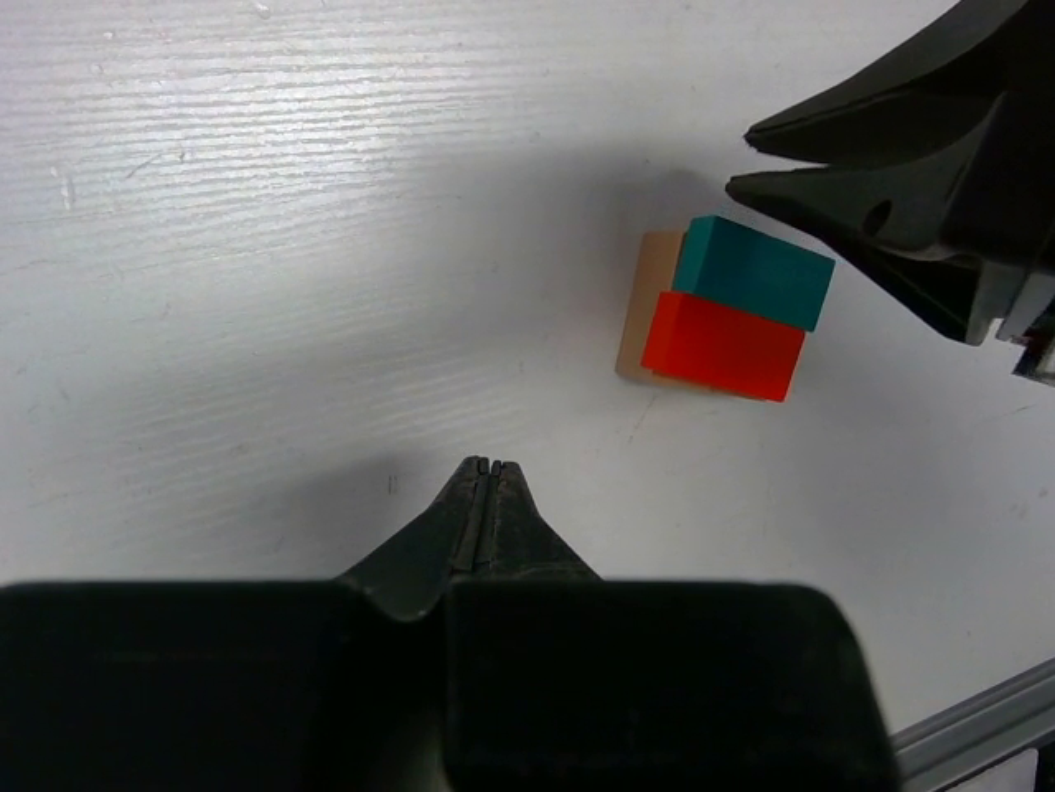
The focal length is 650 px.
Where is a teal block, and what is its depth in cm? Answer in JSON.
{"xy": [755, 273], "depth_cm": 20.1}
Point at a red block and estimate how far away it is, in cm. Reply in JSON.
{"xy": [704, 342], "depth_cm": 20.1}
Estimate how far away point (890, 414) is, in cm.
28.2
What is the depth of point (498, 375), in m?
0.220
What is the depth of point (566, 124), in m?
0.210
